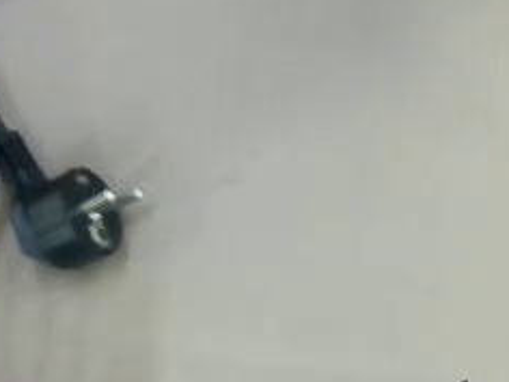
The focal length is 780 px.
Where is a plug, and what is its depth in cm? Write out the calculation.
Location: (65, 219)
Edge pixels: (19, 196), (122, 239)
Size in pixels = sqrt((122 - 19)**2 + (239 - 196)**2) = 112 px
True size ~ 4.5 cm
Distance = focal length * true size / size in pixels = 780 * 4.5 / 112 = 31.3 cm
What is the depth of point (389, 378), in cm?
31.7
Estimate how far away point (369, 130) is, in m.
0.310
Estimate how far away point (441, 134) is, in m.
0.307
